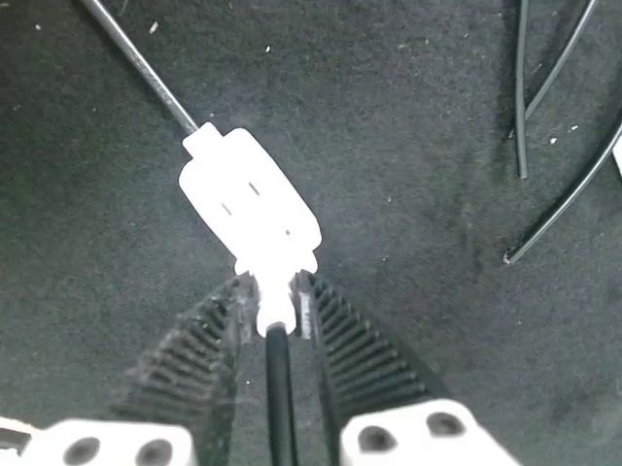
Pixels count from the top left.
[INFO] camera depth of the socket at (254, 200): 15 cm
[INFO] real distance the socket at (254, 200) to the spot at (577, 284): 15 cm
[INFO] Euclidean the spot at (206, 391)–the spot at (172, 18): 12 cm
[INFO] camera-nearest of the spot at (52, 451) and the spot at (90, 265): the spot at (52, 451)
[INFO] camera-to-spot at (173, 344) distance: 10 cm
